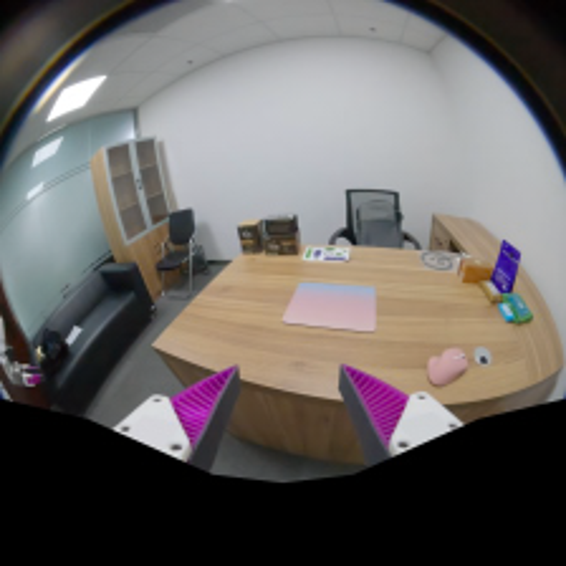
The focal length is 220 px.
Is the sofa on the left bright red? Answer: No, it's black.
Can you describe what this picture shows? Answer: A two-jawed gripper faces a curved wooden table holding various small items, in an office with seating and storage around the room.
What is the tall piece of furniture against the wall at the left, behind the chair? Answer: It is a wooden cabinet with glass doors.
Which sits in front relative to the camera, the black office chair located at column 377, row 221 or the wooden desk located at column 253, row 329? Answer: the wooden desk
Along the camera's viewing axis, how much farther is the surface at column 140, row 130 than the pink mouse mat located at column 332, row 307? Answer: 1.37 meters
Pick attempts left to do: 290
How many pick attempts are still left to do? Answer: There are 290 pick attempts left to do.
